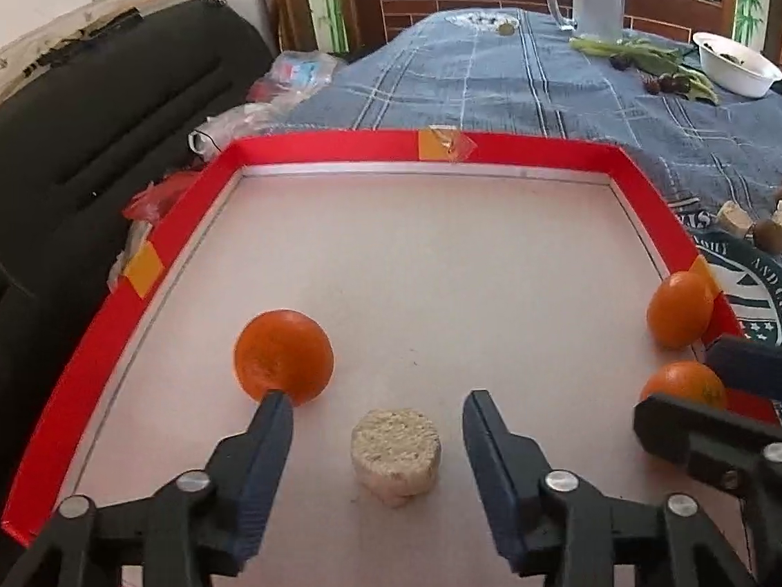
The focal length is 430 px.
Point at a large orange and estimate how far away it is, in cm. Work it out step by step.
Location: (284, 350)
Edge pixels: (234, 350), (333, 362)
Span in pixels = sqrt((333 - 234)^2 + (362 - 350)^2) = 100 px
Actual span: about 3.3 cm
Distance = focal length * actual span / span in pixels = 430 * 3.3 / 100 = 14.2 cm
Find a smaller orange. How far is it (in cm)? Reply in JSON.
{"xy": [691, 381], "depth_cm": 10.7}
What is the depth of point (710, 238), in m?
0.204
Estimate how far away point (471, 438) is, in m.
0.104
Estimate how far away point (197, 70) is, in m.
0.956
